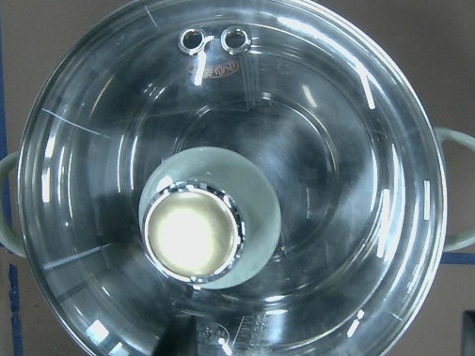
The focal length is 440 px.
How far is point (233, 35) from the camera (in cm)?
26.7
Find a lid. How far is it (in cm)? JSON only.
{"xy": [240, 69], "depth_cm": 30.4}
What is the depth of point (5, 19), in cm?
38.1
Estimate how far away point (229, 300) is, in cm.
32.7
